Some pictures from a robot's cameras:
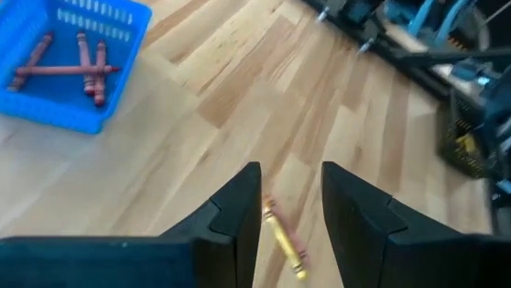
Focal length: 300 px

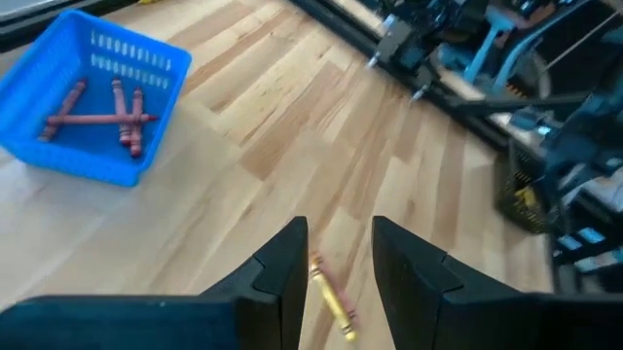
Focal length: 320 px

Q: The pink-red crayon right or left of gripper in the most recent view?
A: left
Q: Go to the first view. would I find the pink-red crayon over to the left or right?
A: left
